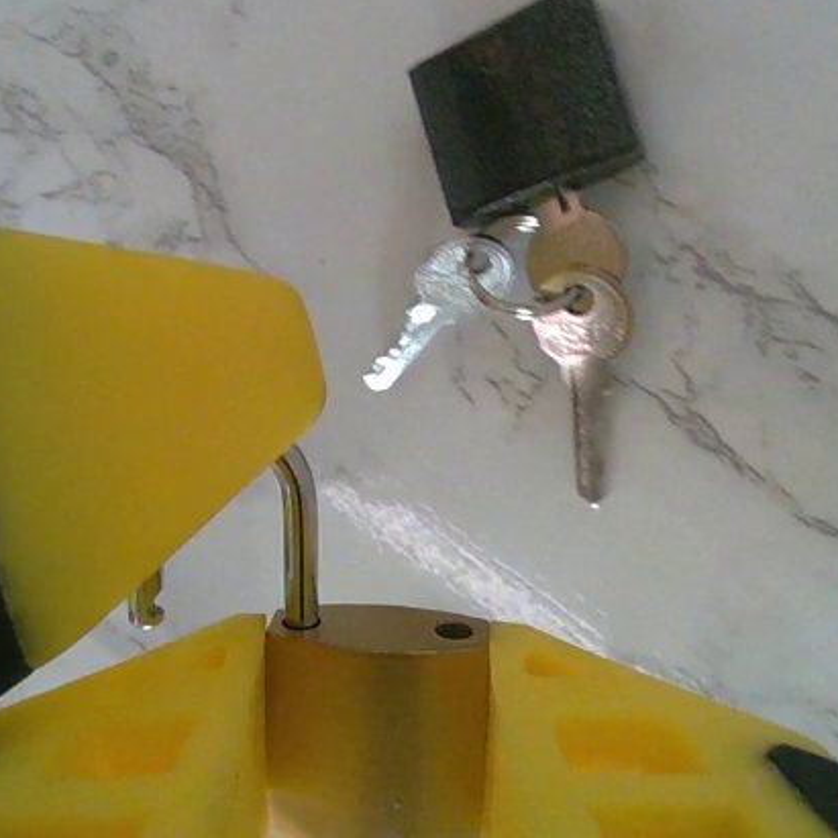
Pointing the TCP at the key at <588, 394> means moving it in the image up.
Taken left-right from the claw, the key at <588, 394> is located 34 mm to the right.
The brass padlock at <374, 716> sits 12 mm from the gripper's fingertips.
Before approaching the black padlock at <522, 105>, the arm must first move 22 mm to the right and 55 mm up.
